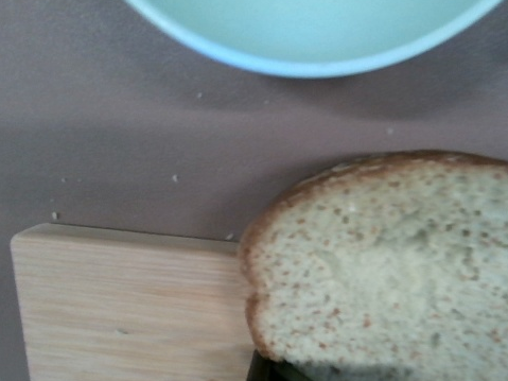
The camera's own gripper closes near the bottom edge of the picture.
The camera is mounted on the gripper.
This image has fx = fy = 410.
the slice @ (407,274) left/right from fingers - 0.042 meters to the right
